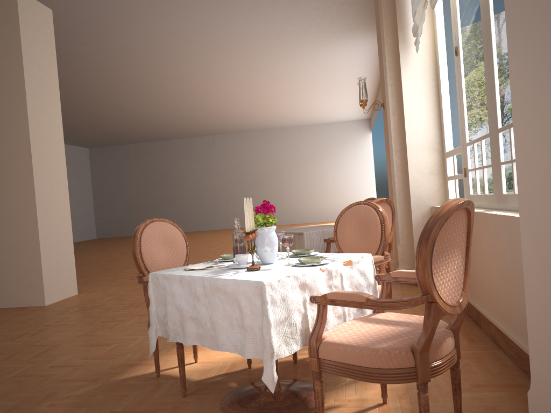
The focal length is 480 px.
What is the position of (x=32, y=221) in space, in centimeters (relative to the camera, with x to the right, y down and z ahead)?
(-278, 10, 544)

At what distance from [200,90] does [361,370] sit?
11494 millimetres

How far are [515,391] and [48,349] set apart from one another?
3.15 meters

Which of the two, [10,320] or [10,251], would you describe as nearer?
[10,320]

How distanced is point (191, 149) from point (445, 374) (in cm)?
1870

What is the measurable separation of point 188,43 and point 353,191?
38.7 ft

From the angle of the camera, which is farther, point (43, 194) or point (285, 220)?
point (285, 220)

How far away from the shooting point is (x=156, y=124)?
16.6m

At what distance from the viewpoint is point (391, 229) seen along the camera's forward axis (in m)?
4.15

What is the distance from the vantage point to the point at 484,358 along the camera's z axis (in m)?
2.67

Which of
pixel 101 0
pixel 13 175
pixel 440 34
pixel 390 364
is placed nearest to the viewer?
pixel 390 364

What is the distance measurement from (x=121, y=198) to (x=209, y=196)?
3945mm

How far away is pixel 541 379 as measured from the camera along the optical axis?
4.07 ft

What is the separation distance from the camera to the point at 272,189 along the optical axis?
1982 cm

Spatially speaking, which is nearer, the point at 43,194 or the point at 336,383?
the point at 336,383

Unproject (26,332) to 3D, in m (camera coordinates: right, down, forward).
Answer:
(-2.20, 1.06, 4.23)

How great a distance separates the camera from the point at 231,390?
2.51 m

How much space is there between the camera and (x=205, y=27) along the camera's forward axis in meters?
8.03

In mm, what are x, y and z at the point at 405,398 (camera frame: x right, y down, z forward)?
(609, 874, 2236)

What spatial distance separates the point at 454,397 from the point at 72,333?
327 centimetres

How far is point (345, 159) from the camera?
63.4 ft

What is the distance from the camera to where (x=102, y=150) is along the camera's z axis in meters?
20.9

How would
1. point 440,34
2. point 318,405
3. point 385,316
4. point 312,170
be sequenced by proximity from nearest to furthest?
point 318,405
point 385,316
point 440,34
point 312,170
